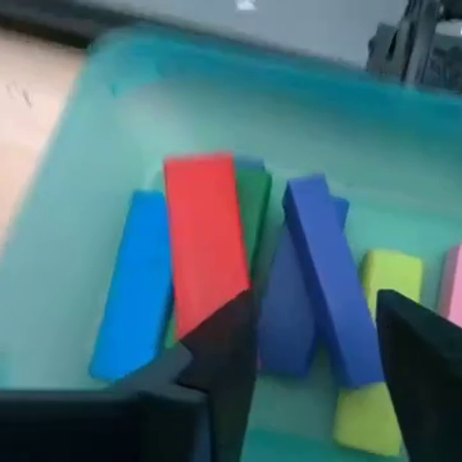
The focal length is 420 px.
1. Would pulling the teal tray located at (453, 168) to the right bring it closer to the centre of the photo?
no
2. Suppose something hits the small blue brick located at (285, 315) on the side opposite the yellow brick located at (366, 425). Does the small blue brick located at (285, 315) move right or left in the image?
right
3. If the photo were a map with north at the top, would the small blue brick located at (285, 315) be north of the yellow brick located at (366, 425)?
yes
